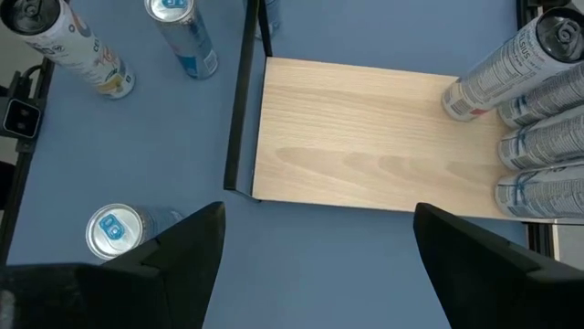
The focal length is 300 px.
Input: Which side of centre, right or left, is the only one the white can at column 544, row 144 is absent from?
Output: Left
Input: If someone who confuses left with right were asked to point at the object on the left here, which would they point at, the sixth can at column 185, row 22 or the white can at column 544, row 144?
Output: The white can
